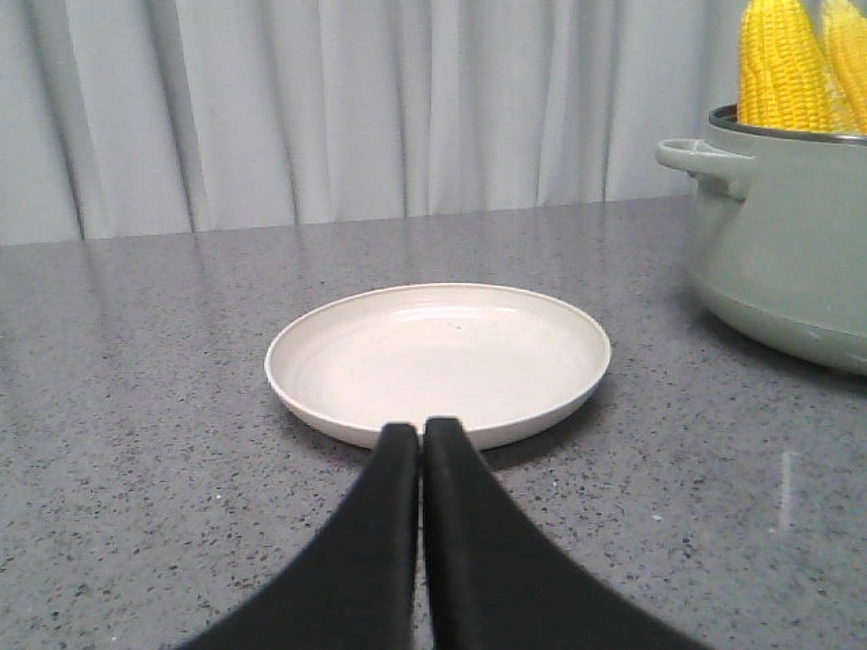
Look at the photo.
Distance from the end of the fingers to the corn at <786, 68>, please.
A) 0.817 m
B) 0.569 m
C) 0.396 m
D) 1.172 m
C) 0.396 m
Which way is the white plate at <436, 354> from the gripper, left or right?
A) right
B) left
A) right
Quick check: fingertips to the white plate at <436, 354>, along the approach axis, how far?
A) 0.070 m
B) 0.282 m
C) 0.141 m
B) 0.282 m
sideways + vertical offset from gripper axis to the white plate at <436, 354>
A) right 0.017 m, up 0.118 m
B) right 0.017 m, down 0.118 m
B) right 0.017 m, down 0.118 m
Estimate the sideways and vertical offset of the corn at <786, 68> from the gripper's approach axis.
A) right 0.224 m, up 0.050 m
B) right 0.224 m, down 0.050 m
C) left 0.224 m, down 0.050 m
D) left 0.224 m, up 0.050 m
A) right 0.224 m, up 0.050 m
